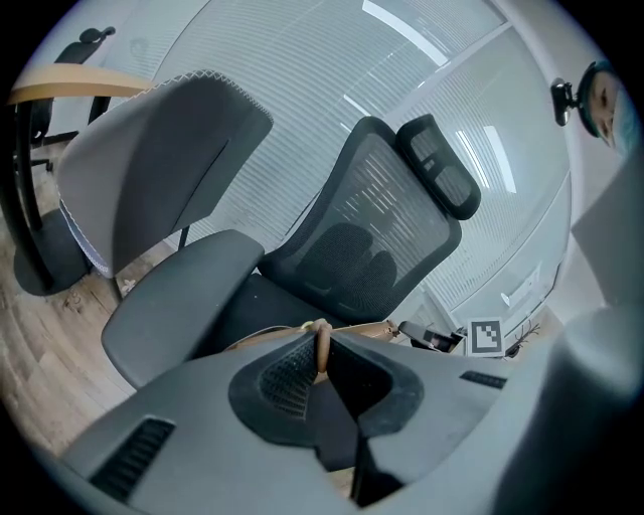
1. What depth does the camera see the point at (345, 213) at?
38.5 cm.
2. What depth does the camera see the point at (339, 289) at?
46.4 cm.
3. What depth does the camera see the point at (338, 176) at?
35.2 cm.
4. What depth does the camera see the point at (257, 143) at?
31.3 cm.
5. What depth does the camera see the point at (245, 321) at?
30.4 cm.
